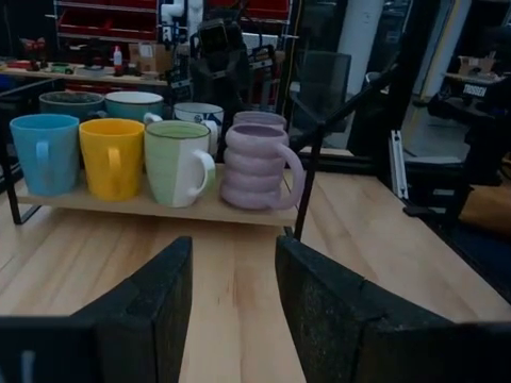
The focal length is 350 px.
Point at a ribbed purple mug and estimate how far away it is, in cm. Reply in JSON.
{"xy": [257, 154], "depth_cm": 44.5}
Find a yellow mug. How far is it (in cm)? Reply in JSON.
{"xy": [111, 136], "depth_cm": 43.1}
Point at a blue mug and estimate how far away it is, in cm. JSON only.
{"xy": [44, 132], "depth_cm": 43.5}
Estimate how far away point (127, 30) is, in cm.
346.0
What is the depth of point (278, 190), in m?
0.47
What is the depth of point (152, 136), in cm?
42.7
